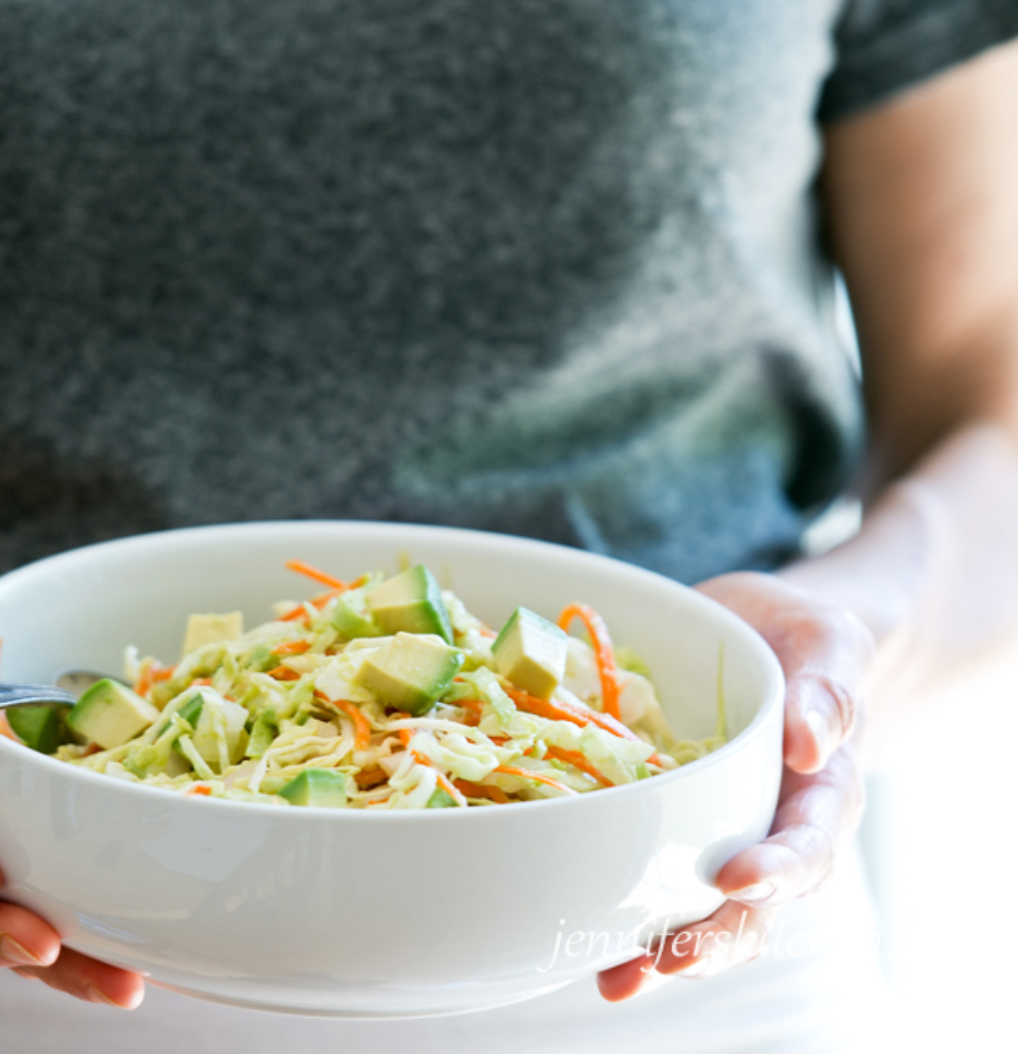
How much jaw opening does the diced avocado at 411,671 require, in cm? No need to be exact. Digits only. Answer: 2
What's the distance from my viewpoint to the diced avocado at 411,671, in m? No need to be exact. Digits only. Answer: 0.41
